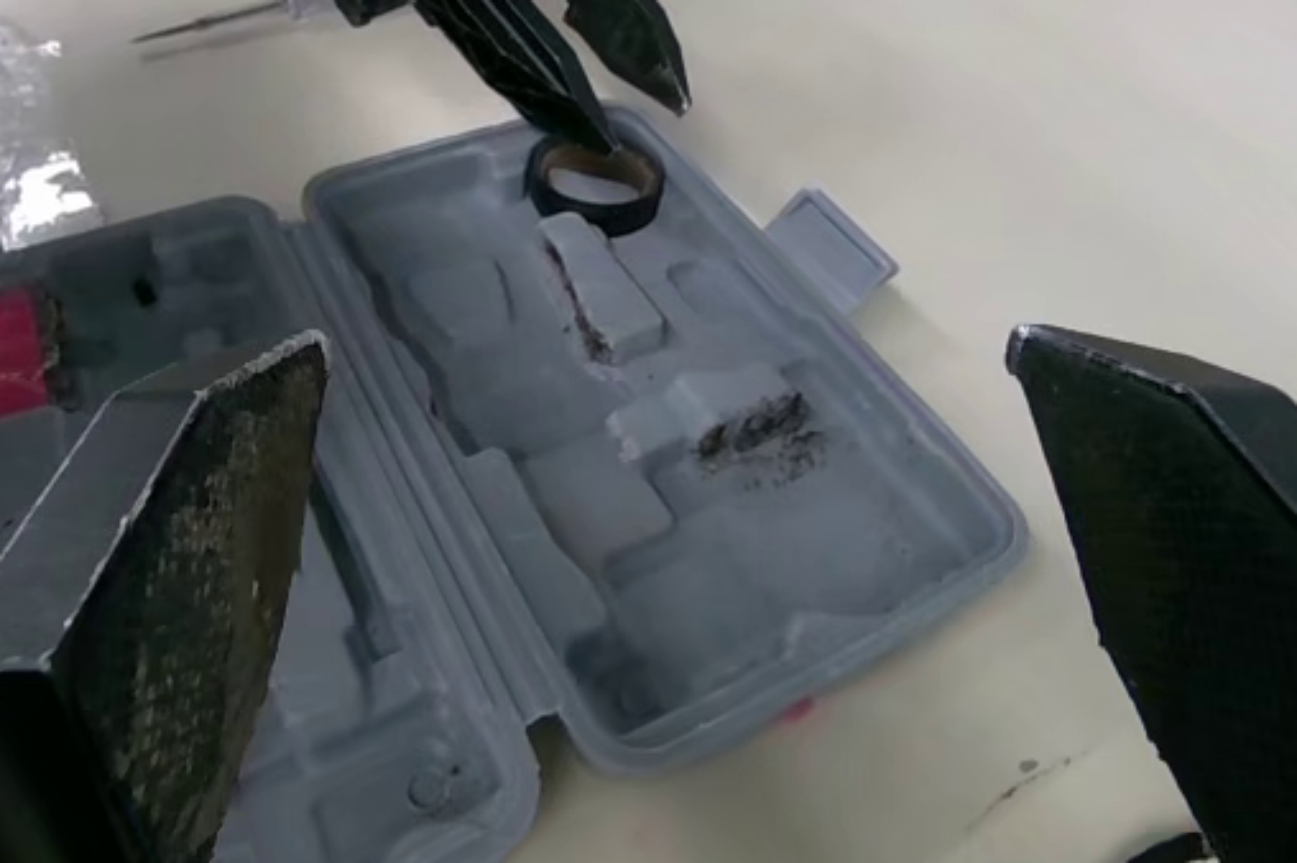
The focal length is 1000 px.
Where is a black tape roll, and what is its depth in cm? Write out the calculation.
Pixel: (634, 167)
Endpoints: (528, 183), (663, 193)
Apparent span = sqrt((663 - 528)^2 + (193 - 183)^2) = 135 px
True span: about 4.2 cm
Distance from the camera = focal length * true span / apparent span = 1000 * 4.2 / 135 = 31.1 cm
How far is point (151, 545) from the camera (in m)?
0.063
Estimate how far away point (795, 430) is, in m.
0.257
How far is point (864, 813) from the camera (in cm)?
20.0
